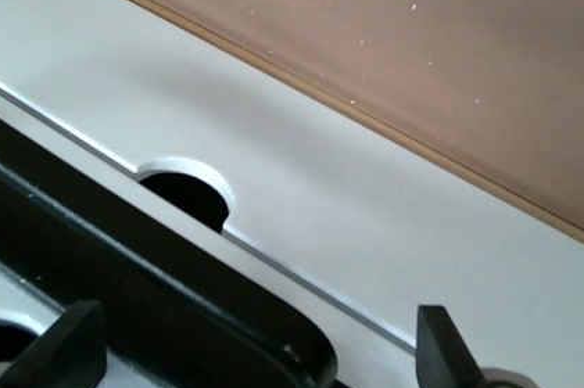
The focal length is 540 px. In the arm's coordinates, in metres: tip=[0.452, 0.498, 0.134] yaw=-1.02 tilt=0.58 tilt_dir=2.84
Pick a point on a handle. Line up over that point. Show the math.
Handle: at (101, 215)
Spot straight below the gripper: (263, 315)
Error right in the picture ≈ -0.031 m
Error up in the picture ≈ 0.045 m
Picture right, in the arm's axes = (cos(yaw), sin(yaw)) = (cos(-1.02), sin(-1.02)) = (0.523, -0.852)
Picture up, in the arm's axes = (-sin(yaw), cos(yaw)) = (0.852, 0.523)
Move = error right * picture right + error up * picture up = -0.031 * (0.523, -0.852) + 0.045 * (0.852, 0.523) = (0.022, 0.050) m
New position = tip + move = (0.452, 0.498) + (0.022, 0.050) = (0.474, 0.548) m
Length of the move = sqrt(0.022^2 + 0.050^2) = 0.055 m
Lined up already (within 0.02 m)? 0.055 >= 0.02, so no
